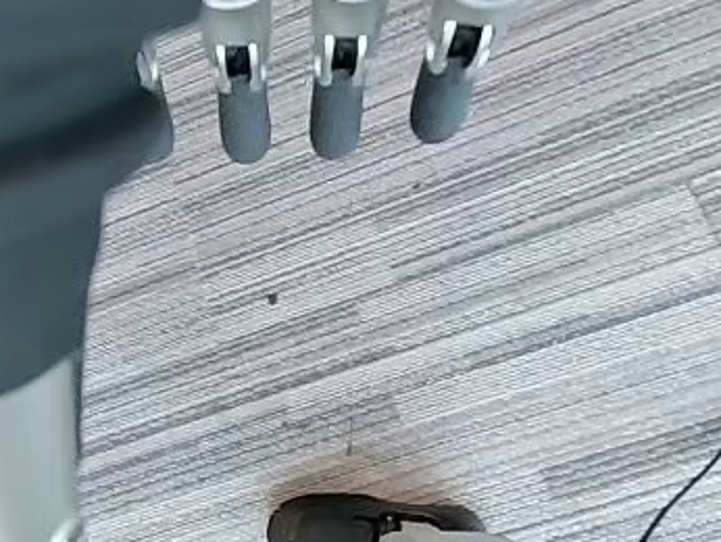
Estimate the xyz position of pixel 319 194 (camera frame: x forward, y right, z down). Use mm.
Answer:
(667, -41, -76)

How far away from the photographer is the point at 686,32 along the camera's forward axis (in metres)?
0.693

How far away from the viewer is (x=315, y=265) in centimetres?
65.0

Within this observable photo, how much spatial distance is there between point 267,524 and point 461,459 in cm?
18.2

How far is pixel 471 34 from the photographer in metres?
0.152

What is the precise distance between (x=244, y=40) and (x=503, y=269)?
54.2 centimetres

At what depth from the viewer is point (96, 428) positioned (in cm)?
61.8

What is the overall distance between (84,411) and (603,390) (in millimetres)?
479

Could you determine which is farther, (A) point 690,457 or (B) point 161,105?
(A) point 690,457

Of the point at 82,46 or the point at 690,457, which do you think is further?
the point at 690,457

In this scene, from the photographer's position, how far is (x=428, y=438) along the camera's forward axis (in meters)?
0.613

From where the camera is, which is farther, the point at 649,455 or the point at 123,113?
the point at 649,455

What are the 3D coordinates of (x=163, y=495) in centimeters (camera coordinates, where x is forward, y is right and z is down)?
(60.4, -18.7, 21.7)

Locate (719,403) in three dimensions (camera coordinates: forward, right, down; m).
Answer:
(0.621, 0.287, 0.110)

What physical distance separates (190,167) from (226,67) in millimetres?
562

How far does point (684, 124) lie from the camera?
0.673 metres

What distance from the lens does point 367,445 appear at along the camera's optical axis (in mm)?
612

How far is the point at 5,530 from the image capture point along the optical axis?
62 mm

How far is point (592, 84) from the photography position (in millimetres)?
685

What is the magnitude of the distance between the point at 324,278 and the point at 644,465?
308 millimetres

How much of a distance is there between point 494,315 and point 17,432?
1.966 feet
